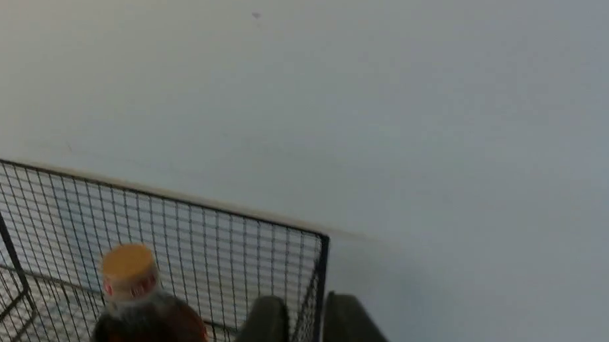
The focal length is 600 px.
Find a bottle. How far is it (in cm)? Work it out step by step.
Location: (140, 333)
Edge pixels: (93, 327), (206, 327)
Apparent size = 206 - 93 = 113 px
Physical size ≈ 8.0 cm
Distance = focal length · physical size / apparent size = 600 · 8.0 / 113 = 42.5 cm
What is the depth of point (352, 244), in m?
0.562
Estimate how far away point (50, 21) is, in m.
0.497
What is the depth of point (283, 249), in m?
0.596
